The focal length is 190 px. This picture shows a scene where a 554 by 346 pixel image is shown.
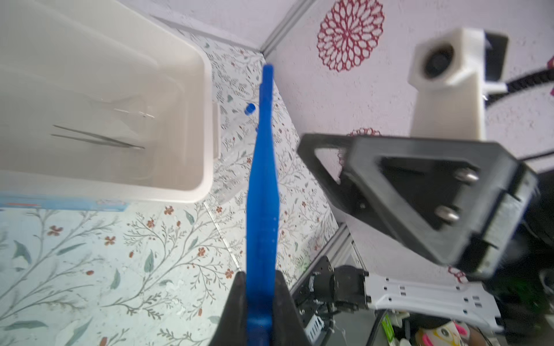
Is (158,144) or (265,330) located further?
(158,144)

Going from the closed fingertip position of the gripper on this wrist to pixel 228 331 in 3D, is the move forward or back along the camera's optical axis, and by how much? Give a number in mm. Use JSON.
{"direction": "back", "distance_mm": 35}

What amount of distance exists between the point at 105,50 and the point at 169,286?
0.35 metres

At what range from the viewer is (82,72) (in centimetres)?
30.0

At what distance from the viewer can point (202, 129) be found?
0.853 ft

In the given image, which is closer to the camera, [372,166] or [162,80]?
[372,166]

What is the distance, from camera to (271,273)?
0.07m

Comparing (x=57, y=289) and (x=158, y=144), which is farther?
(x=158, y=144)

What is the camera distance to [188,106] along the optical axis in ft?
1.03

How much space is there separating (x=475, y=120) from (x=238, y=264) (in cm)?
40.6

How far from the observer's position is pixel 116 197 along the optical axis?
6.78 inches

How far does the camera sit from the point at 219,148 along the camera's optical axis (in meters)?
0.29

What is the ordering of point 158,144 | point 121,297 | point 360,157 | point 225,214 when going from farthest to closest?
point 225,214, point 158,144, point 121,297, point 360,157

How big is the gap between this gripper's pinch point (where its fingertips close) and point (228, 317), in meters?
0.03

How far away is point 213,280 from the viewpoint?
368 mm

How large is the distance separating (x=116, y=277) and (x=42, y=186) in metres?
0.20

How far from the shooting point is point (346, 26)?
2.056 ft

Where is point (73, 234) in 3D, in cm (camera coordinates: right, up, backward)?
(-25.8, -8.3, -26.9)

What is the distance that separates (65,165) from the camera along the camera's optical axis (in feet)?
0.94

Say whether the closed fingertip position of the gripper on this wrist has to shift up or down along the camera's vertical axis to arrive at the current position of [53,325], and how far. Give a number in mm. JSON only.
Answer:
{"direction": "down", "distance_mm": 124}

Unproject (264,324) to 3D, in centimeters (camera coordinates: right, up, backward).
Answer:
(0.2, -5.3, -7.1)

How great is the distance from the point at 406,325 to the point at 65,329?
3.018 feet

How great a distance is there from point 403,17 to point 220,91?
54.3 cm

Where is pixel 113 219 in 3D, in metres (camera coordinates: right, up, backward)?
(-0.229, -0.070, -0.303)

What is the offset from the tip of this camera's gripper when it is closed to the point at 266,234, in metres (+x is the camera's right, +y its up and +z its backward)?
(0.003, 0.029, 0.025)

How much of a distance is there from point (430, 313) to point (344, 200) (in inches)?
15.02

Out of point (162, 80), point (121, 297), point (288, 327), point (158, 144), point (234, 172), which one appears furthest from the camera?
point (234, 172)
